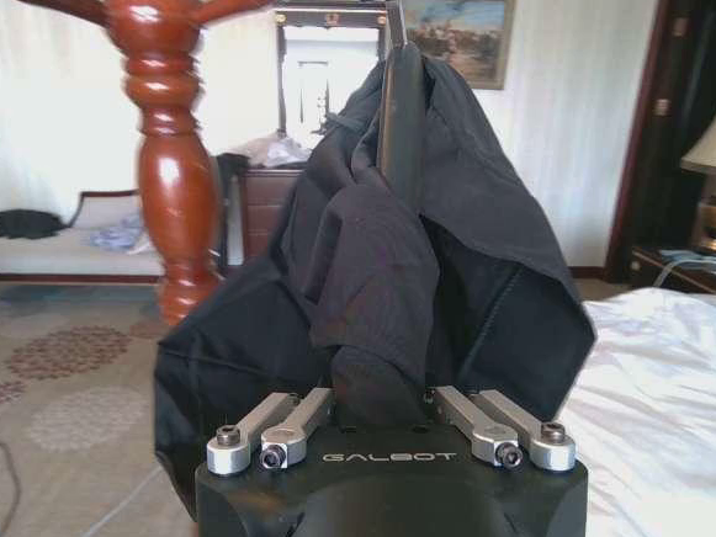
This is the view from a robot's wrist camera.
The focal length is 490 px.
depth of the pole at x=175, y=206 ... 48 centimeters.
point x=88, y=212 depth estimate ... 341 centimeters.
sensor-to-point x=547, y=165 distance ... 364 centimeters.
farther item, point x=53, y=395 vs point x=650, y=142 ... Point x=650, y=142.
point x=43, y=218 range from camera ... 340 centimeters.
